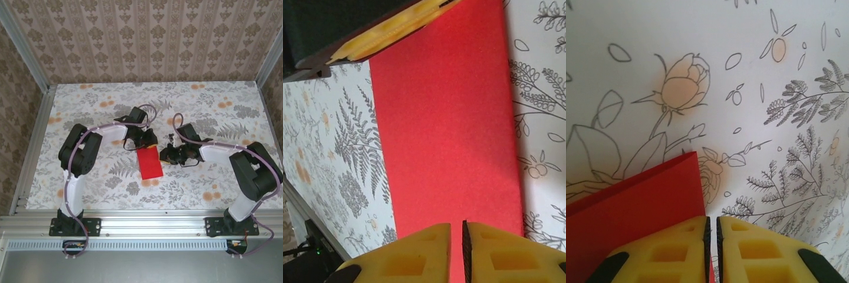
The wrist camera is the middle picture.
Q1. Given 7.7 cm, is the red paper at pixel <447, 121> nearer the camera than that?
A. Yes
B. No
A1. B

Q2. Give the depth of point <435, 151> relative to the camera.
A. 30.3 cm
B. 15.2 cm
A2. B

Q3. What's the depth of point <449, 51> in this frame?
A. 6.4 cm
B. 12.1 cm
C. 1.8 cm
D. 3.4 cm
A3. B

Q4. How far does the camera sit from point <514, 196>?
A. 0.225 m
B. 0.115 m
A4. B

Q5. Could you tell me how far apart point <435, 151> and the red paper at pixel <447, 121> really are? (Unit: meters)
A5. 0.023 m

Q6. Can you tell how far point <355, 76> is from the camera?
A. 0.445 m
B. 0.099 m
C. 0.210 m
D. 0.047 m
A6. C

